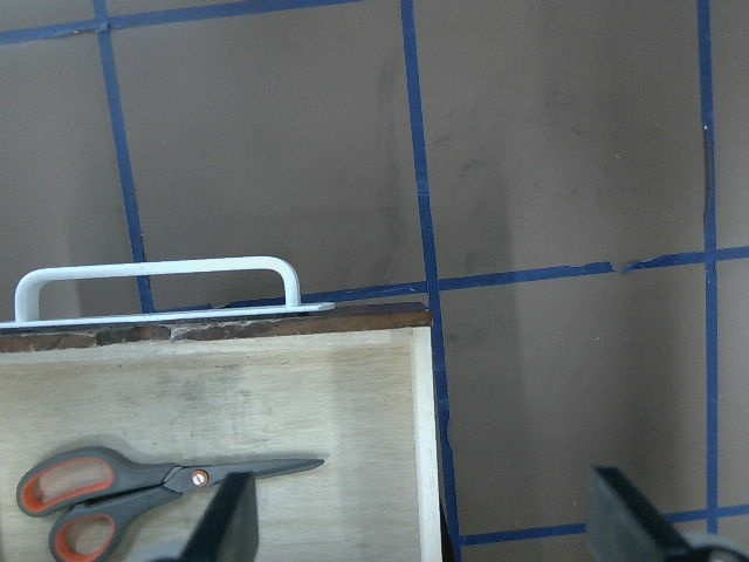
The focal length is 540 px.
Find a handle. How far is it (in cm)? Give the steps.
Position in the image: (74, 477)
Endpoints: (86, 447), (99, 496)
Apparent size = sqrt((99 - 86)^2 + (496 - 447)^2) = 51 px
Physical size ≈ 3.3 cm
Distance from the camera = focal length * physical size / apparent size = 540 * 3.3 / 51 = 34.9 cm
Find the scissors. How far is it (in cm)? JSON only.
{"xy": [108, 488], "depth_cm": 36.1}
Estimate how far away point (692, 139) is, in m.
0.45
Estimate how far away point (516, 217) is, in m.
0.46
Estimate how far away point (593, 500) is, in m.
0.14
